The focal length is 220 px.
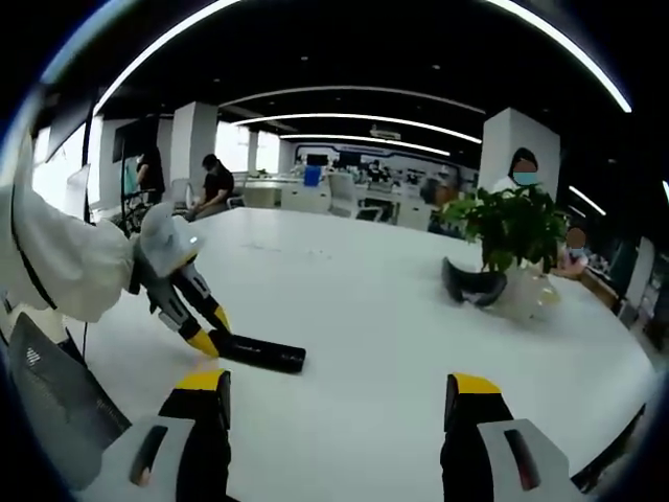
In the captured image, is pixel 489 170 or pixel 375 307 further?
pixel 489 170

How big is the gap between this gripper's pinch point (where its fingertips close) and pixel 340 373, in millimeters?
163

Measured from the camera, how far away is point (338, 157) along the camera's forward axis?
4.771 m

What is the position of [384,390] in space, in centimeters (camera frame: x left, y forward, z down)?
(-6.2, 24.6, 15.4)

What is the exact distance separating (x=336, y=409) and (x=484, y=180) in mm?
3354

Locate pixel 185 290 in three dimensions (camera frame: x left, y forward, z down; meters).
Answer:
(0.208, 0.255, 0.029)

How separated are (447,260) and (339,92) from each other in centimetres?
387.7

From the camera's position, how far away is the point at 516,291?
0.375 m

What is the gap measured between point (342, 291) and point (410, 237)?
596mm

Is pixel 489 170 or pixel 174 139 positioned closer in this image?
pixel 489 170

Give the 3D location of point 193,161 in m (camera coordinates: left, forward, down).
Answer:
(2.430, 2.889, -1.858)

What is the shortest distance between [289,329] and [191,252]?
194 millimetres

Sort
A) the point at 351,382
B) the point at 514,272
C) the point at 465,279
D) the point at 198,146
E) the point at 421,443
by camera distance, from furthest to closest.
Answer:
the point at 198,146, the point at 465,279, the point at 514,272, the point at 351,382, the point at 421,443

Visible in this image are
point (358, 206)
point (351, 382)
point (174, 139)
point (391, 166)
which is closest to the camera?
point (351, 382)

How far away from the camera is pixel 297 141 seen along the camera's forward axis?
4.797 m

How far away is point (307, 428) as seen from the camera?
19.1 cm

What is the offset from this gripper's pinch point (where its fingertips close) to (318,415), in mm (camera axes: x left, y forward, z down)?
(30, 80, 108)

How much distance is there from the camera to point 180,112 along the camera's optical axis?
2.312 meters

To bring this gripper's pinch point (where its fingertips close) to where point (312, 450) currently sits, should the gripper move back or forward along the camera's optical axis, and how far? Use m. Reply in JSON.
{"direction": "forward", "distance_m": 0.039}

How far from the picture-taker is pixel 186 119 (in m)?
2.407

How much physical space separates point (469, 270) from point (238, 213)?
113.4cm

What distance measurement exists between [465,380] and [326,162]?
535.6 cm

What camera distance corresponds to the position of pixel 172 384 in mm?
199

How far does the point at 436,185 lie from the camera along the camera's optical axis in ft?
8.719

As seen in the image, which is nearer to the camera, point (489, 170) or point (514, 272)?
point (514, 272)

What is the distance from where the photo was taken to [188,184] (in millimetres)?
2326

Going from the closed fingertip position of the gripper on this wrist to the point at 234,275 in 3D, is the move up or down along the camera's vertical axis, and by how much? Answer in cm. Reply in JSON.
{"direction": "up", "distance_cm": 4.1}
